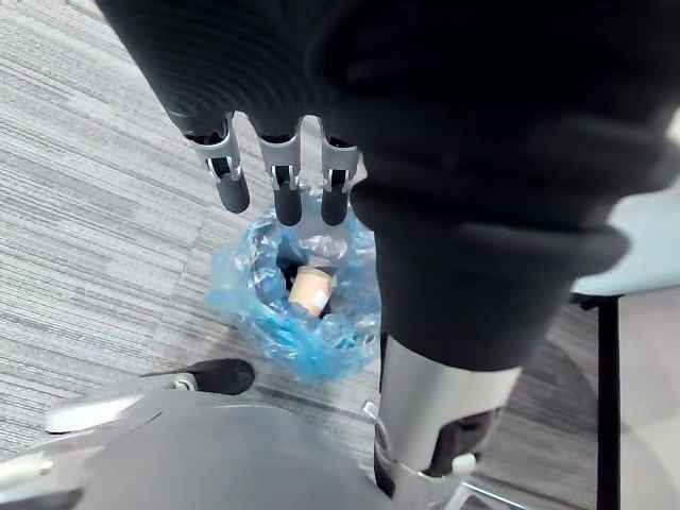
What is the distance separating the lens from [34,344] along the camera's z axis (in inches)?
18.40

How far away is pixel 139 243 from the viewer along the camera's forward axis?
550 mm

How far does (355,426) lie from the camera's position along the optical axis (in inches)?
24.43

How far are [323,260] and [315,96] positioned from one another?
0.446m

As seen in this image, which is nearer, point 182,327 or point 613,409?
point 182,327

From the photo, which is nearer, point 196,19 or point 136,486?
point 196,19

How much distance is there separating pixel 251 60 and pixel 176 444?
0.123 m

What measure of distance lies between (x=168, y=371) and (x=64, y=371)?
0.451 feet

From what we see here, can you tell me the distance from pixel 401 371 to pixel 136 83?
77.2 cm

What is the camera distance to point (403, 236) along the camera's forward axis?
6.0cm

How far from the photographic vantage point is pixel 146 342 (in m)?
0.522

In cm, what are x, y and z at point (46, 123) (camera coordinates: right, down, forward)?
(-51.0, -23.8, 53.8)

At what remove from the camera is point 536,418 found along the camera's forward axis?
787 mm

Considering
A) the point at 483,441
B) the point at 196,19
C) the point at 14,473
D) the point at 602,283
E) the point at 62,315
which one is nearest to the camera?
the point at 196,19

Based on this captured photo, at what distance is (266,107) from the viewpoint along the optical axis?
0.250ft

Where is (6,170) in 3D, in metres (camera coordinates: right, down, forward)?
(-0.541, -0.149, 0.501)

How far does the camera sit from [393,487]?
99 millimetres

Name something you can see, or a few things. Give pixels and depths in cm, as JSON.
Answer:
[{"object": "small bin", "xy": [251, 309], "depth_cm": 34.7}]
